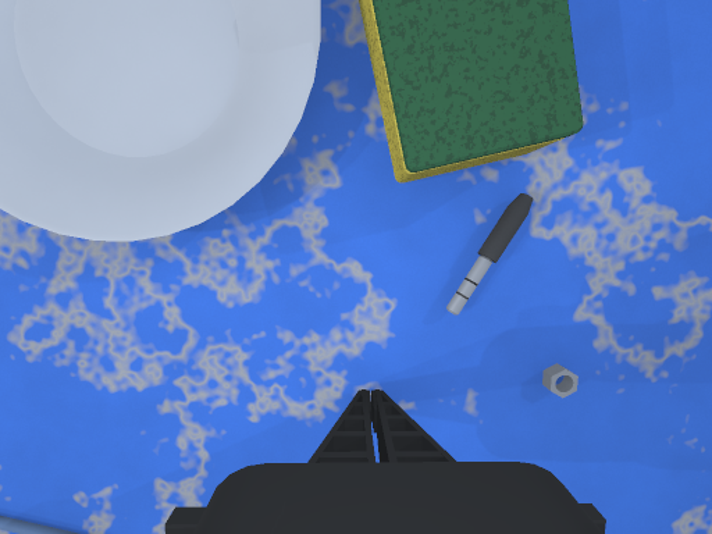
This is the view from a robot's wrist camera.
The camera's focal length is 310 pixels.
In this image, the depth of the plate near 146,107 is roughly 13.3 centimetres.
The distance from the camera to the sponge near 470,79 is 10.4 centimetres.
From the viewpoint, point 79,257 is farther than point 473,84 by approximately 4.0 centimetres.
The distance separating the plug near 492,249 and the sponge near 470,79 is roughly 6.8 centimetres.
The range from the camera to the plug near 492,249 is 13.8 centimetres.
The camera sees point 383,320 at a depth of 15.1 centimetres.
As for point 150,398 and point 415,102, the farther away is point 150,398.
